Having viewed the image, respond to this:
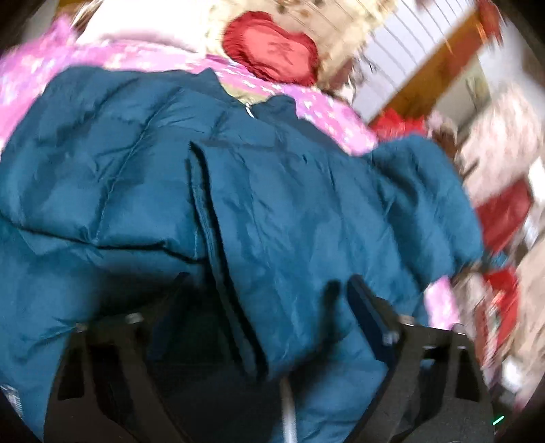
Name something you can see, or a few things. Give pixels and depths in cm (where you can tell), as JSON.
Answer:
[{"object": "red heart-shaped cushion", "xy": [272, 51], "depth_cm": 61.3}, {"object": "teal fabric", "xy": [238, 204]}]

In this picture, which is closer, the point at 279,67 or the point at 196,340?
the point at 196,340

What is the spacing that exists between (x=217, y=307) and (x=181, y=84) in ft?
0.798

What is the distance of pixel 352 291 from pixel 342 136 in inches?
21.92

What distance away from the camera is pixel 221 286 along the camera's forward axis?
3.87 inches

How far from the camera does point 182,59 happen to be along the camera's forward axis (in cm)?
34.8

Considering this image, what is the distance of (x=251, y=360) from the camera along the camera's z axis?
0.282 feet

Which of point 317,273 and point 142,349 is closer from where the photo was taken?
point 142,349

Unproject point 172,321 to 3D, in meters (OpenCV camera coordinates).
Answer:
(-0.042, 0.043, 0.077)

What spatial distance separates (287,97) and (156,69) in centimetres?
25.4

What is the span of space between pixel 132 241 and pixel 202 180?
0.054m

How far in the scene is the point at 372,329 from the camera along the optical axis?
0.241 feet

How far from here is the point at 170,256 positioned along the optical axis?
10.1cm

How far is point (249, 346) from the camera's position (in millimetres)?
88

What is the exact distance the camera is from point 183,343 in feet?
0.280

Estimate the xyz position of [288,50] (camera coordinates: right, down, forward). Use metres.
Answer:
(0.077, -0.703, 0.640)

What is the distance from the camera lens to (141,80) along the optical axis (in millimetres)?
150

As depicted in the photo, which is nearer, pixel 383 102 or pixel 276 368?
pixel 276 368
